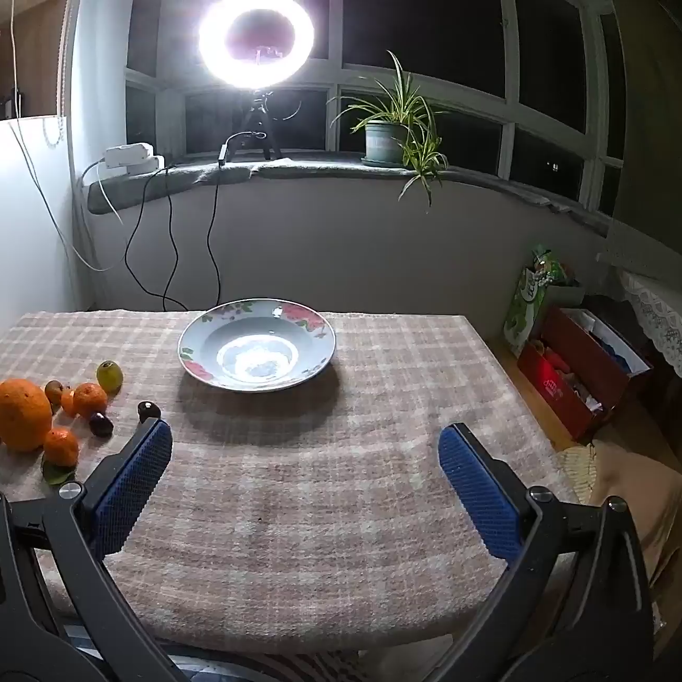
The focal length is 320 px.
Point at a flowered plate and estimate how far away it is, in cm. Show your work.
Pixel: (255, 344)
Opposite edges: (178, 345), (334, 345)
Apparent span = 334 − 178 = 156 px
Physical span ≈ 17.7 cm
Distance from the camera = focal length × physical span ÷ apparent span = 320 × 17.7 ÷ 156 = 36.3 cm
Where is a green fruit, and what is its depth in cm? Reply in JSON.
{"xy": [109, 375], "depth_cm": 31.4}
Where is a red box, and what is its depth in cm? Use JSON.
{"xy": [564, 332], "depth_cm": 62.5}
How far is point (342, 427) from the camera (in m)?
0.297
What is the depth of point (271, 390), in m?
0.294
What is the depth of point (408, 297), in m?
0.791
